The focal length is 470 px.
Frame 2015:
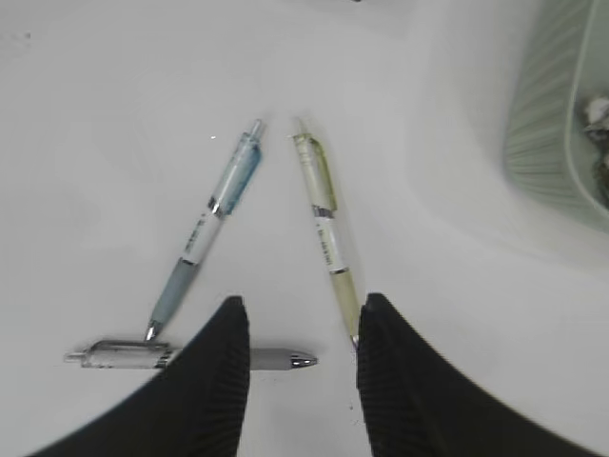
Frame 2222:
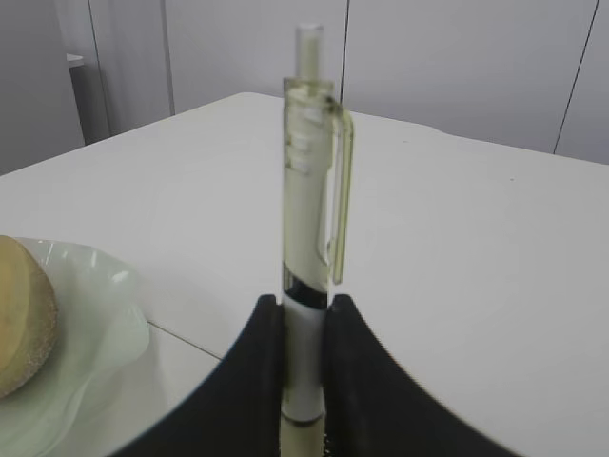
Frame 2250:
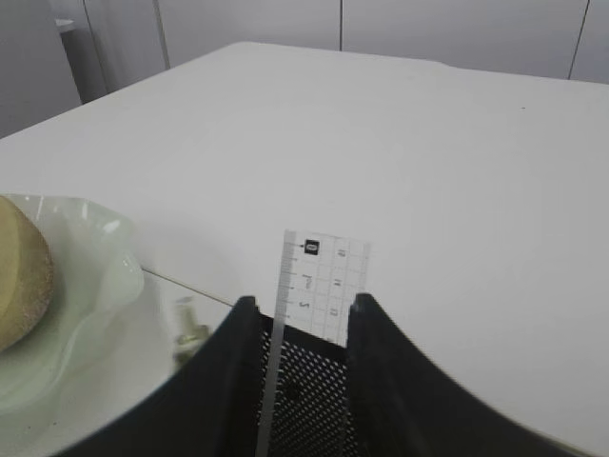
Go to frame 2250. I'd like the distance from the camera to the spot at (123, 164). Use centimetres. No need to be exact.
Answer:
The distance between the camera and the spot at (123, 164) comes out to 53 cm.
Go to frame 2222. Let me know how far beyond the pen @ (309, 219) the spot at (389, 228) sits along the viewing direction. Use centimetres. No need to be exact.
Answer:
The camera's distance to the spot at (389, 228) is greater than its distance to the pen @ (309, 219) by 41 cm.
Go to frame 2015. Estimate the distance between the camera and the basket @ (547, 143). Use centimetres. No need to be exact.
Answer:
The basket @ (547, 143) sits 21 cm from the camera.
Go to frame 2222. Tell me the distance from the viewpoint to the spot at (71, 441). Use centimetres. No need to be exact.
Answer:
Measured from the camera, the spot at (71, 441) is 28 cm away.
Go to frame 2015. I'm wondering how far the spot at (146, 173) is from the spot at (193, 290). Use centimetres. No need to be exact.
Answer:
The direct distance between the spot at (193, 290) and the spot at (146, 173) works out to 8 cm.
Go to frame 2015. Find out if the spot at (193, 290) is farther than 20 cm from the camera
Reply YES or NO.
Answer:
YES
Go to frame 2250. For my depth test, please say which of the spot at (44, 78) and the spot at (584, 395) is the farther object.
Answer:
Of the spot at (44, 78) and the spot at (584, 395), the more remote from the camera is the spot at (44, 78).
